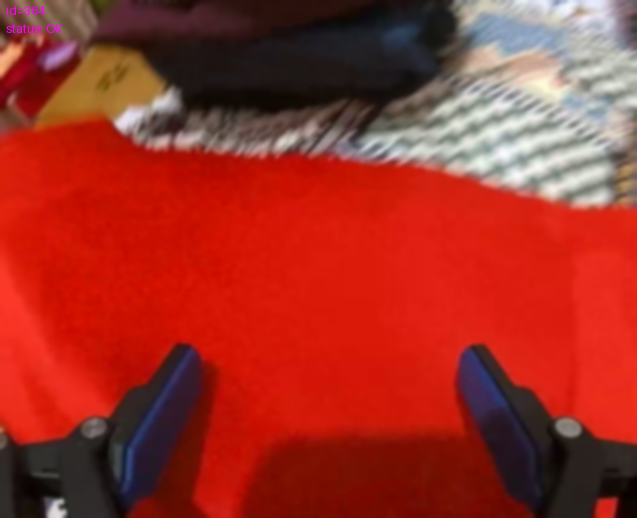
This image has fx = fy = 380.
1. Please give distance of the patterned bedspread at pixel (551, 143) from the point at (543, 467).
around 26.8 cm
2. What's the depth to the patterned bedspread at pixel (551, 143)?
around 24.7 cm
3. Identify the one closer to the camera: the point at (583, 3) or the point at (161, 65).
the point at (161, 65)
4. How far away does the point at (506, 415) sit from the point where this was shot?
around 8.2 cm
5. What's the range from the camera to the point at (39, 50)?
around 70.2 cm
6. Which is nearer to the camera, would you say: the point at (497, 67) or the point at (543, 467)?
the point at (543, 467)
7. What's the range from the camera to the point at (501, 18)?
around 32.3 cm
